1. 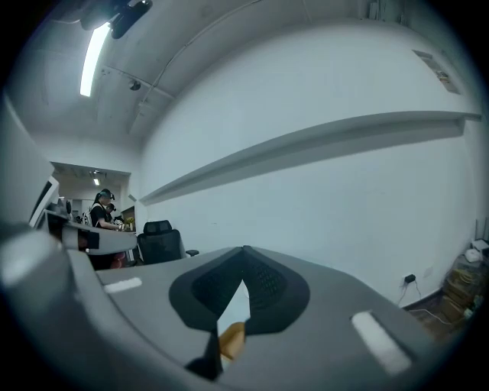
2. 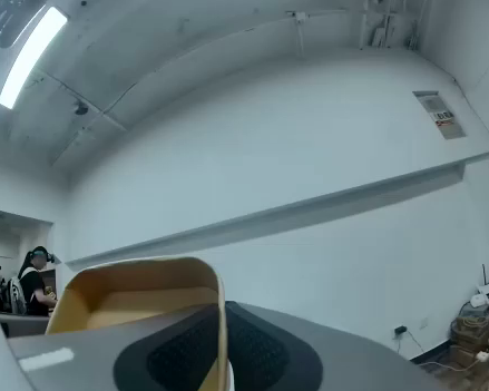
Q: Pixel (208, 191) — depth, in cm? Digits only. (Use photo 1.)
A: 115.9
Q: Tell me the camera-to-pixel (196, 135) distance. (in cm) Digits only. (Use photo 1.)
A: 107.0
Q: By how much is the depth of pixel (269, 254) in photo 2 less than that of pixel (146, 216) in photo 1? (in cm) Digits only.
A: 95.6
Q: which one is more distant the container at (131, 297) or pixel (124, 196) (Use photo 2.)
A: pixel (124, 196)
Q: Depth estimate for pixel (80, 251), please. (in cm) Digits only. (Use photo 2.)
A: 160.6
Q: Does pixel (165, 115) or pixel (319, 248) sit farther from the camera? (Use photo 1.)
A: pixel (165, 115)
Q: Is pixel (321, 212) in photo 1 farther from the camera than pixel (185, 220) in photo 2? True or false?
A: false
